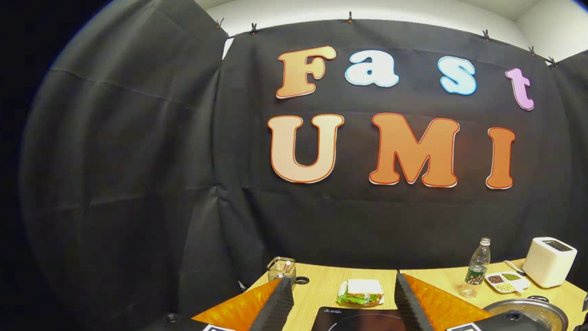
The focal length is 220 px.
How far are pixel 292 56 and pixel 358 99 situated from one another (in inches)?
15.74

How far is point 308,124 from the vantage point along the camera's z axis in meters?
0.875

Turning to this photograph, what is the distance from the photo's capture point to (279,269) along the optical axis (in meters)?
0.617

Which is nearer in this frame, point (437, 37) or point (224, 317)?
point (224, 317)

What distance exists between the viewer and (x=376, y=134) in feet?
2.603

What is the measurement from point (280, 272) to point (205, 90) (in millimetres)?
930

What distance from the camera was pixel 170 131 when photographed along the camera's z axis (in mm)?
766

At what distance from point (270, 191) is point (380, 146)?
496 millimetres

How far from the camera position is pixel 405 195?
29.65 inches

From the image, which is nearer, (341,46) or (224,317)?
(224,317)

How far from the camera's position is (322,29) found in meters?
0.877

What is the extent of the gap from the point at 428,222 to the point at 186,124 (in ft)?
3.595

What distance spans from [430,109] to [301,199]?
67.2 cm

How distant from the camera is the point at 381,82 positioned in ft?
2.604

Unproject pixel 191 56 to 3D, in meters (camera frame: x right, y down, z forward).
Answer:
(-0.515, -0.577, 0.829)

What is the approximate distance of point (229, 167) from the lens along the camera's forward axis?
3.176 feet

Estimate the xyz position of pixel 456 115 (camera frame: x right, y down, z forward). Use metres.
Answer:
(0.634, -0.248, 0.672)

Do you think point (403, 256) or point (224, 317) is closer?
point (224, 317)

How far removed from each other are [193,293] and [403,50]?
1471 millimetres

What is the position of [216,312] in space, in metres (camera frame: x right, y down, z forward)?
(-0.047, 0.084, 0.085)

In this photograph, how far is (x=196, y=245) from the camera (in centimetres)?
78.8
